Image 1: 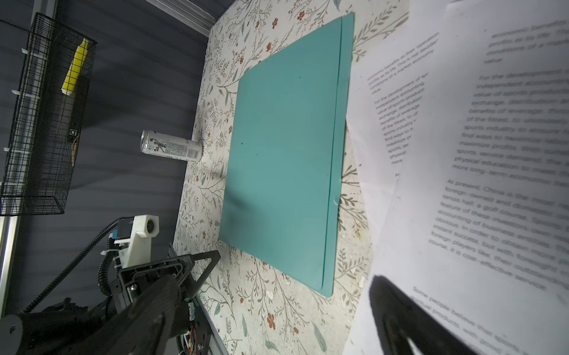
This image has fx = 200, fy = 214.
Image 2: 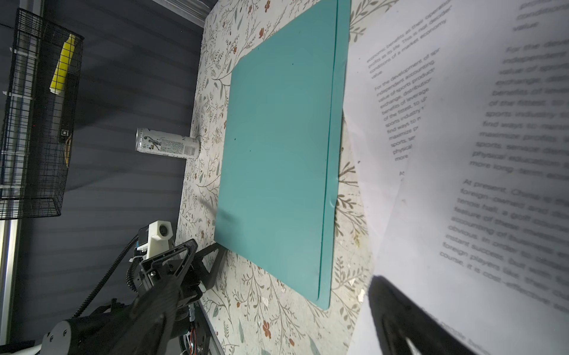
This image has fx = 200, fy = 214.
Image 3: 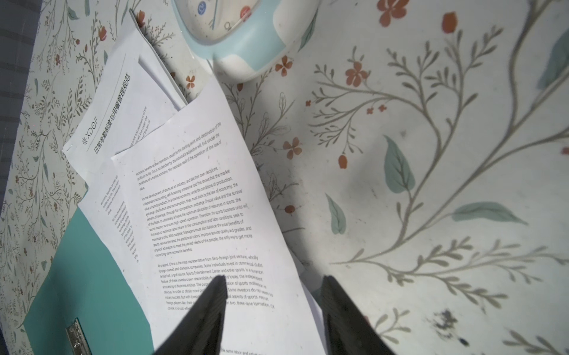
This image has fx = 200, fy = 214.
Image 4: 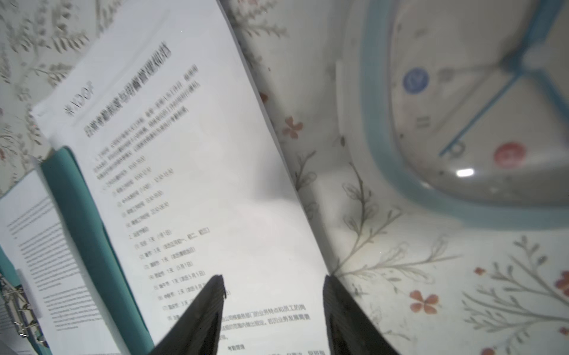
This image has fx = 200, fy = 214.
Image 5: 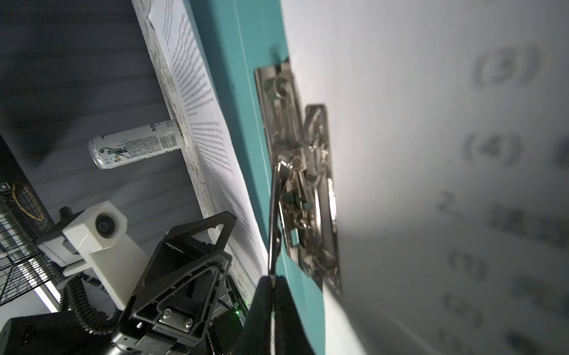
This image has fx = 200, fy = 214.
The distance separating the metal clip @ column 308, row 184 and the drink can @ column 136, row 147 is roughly 39 cm.
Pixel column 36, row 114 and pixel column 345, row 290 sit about 64 cm from each other.
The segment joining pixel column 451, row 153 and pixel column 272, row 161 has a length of 6 cm.
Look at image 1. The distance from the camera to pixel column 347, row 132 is 22 cm.
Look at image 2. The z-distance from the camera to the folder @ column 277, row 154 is 27 cm.
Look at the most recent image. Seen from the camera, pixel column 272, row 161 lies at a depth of 8 cm.
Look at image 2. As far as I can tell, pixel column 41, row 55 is 47 cm from the camera.
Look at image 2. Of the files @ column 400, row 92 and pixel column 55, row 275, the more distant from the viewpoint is pixel column 55, row 275.
